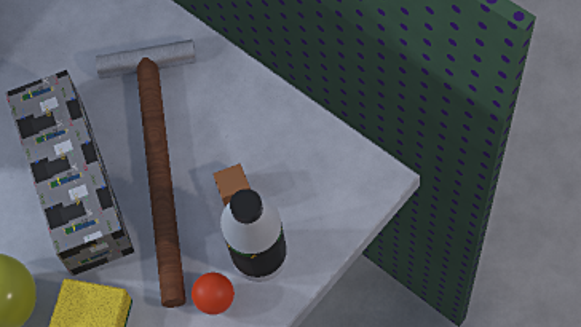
Depth reading at the box at <69, 174>?
1: 0.763 m
2: 1.139 m
3: 1.703 m
Answer: 2
Roughly how far is point <53, 55> from point <546, 184> in the actual scene?
1: 1.169 m
2: 2.540 m
Answer: 1
Estimate depth: the ball at <213, 294>.
1: 1.985 m
2: 1.101 m
3: 0.610 m
Answer: 2
The bottle at <254, 235> from the ball at <213, 294>, distance?
1: 0.023 m
2: 0.011 m
3: 0.045 m
4: 0.090 m
Answer: 4
